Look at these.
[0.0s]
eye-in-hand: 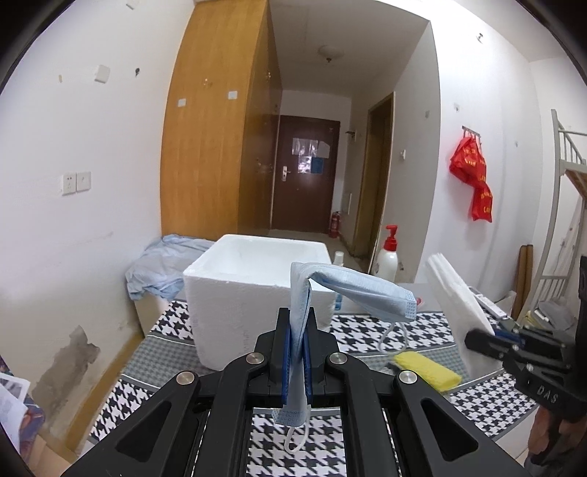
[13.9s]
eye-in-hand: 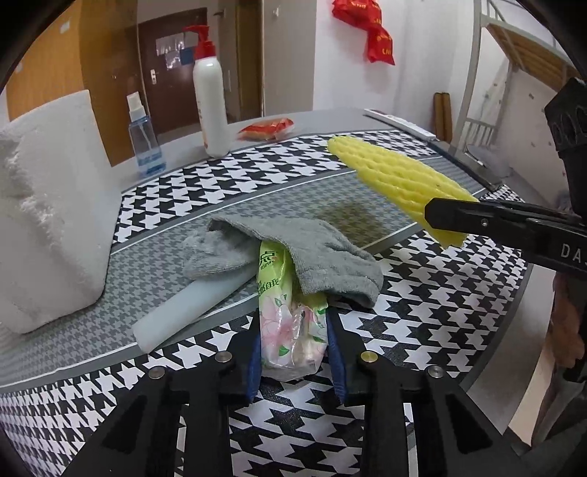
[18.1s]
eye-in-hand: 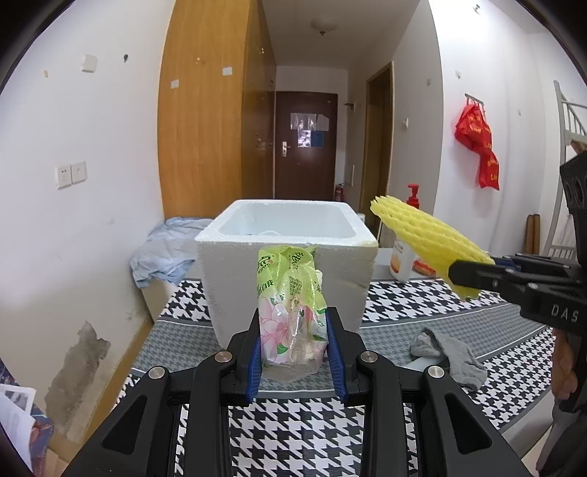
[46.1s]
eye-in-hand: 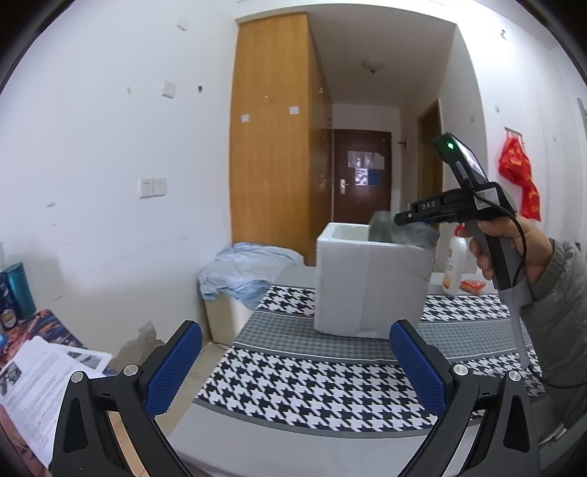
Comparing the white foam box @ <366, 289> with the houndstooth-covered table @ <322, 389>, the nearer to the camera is the houndstooth-covered table.
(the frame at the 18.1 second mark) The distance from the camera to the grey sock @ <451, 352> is 23.5cm.
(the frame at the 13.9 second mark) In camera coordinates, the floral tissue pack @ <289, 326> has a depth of 9.6cm.
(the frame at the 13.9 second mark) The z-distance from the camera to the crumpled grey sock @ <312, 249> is 12.3cm.
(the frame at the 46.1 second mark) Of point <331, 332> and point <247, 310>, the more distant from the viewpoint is point <247, 310>.
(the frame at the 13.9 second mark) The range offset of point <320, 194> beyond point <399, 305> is 8.1cm.
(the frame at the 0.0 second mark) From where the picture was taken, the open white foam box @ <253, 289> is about 23.7cm away.
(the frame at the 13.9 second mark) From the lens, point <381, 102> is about 130.6cm away.
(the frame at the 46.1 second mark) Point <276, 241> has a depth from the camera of 163.5cm.
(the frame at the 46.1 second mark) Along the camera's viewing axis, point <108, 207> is 64.0cm out.
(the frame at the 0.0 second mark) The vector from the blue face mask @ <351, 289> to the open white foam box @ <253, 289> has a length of 14.5cm.
